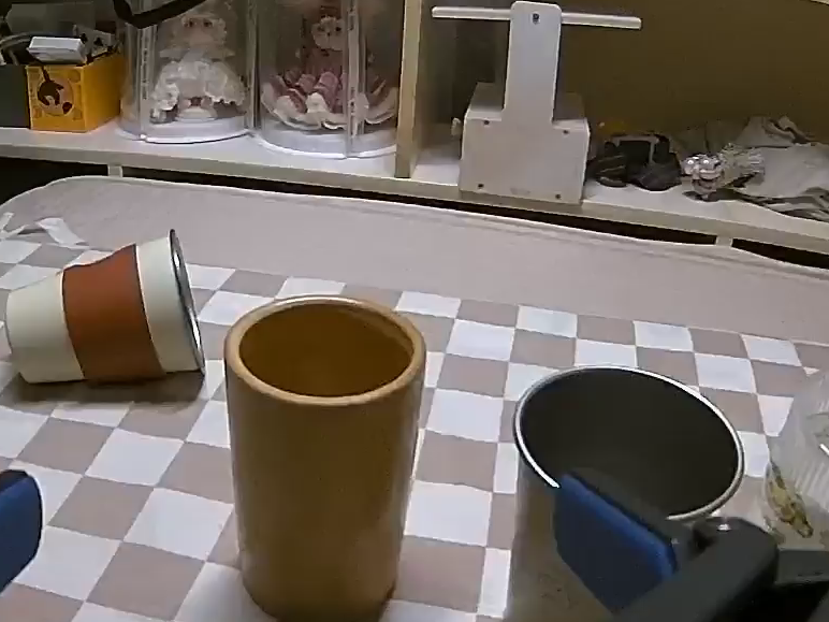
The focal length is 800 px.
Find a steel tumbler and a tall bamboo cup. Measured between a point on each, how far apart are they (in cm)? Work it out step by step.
Steel tumbler: at (654, 437), depth ≈ 29.0 cm
Tall bamboo cup: at (324, 457), depth ≈ 26.6 cm
Difference across the image ≈ 13.1 cm
Depth difference = 29.0 - 26.6 = 2.4 cm
Distance = sqrt(difference across the image^2 + depth difference^2) = sqrt(13.1^2 + 2.4^2) = 13.3 cm
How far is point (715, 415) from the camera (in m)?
0.27
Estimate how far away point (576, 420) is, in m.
0.30
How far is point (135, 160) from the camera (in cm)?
92.7
